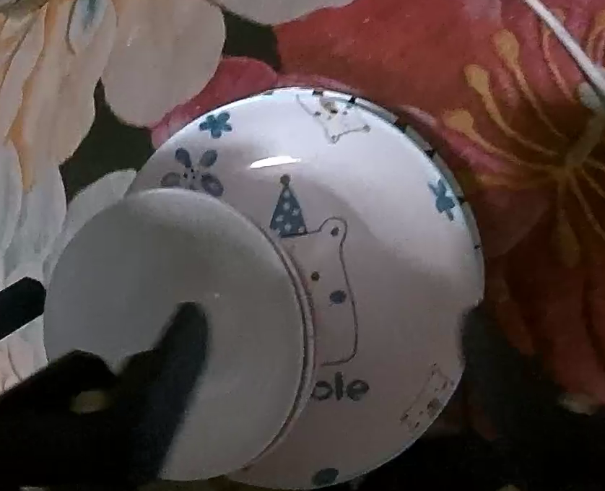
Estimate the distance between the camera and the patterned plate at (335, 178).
220 mm
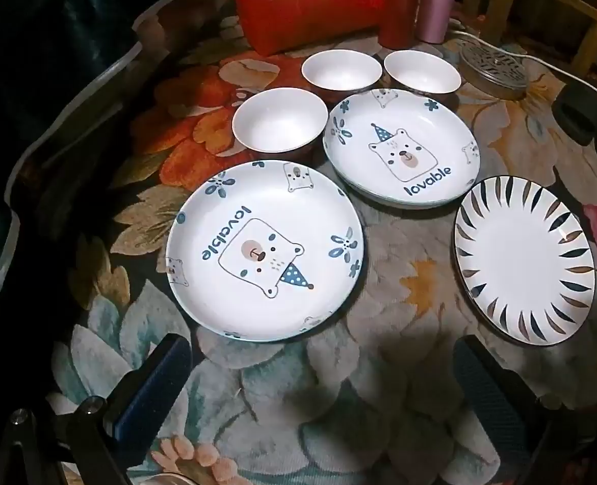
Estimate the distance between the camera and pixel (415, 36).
504 mm
